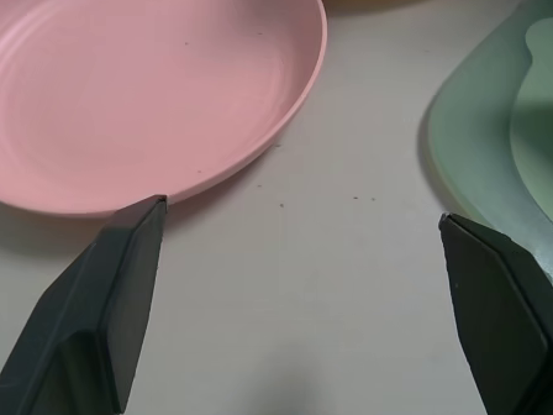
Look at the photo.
**Question:** Tell me the distance between the spot at pixel (516,62) and the pink plate at (127,58). In meters, please. Roughly is fine.
**Answer:** Somewhere around 0.20 metres.

**Question:** Depth estimate for the pink plate at (127,58), please. In meters, please. Roughly is fine.
**Answer:** I'd say 0.27 metres.

**Question:** Which is the more distant of the spot at pixel (117,298) and the spot at pixel (509,177)?
**Answer:** The spot at pixel (509,177) is more distant.

**Question:** Need to know the nearer one: the spot at pixel (386,337) or the spot at pixel (48,159).
**Answer:** The closer one is the spot at pixel (386,337).

**Question:** I need to know which of the spot at pixel (147,388) and the spot at pixel (1,162) is farther from the camera.
**Answer:** The spot at pixel (1,162), I'd say.

